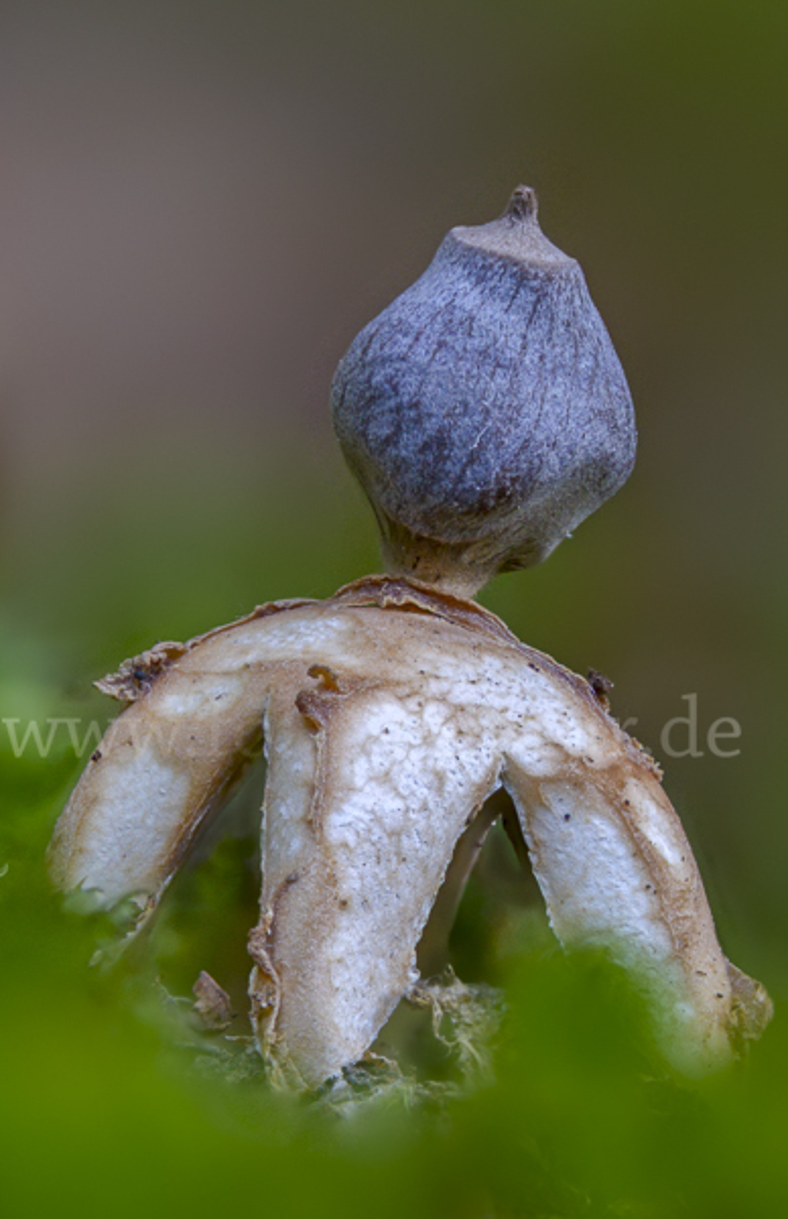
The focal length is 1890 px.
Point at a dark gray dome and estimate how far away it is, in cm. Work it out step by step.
Position in the image: (484, 403)
Endpoints: (451, 582), (524, 187)
Size in pixels = sqrt((524 - 451)^2 + (582 - 187)^2) = 402 px
Real size: about 1.3 cm
Depth = focal length * real size / size in pixels = 1890 * 1.3 / 402 = 6.1 cm
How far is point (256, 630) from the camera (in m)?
0.063
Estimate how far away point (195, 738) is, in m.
0.060
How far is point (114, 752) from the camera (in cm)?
6.1
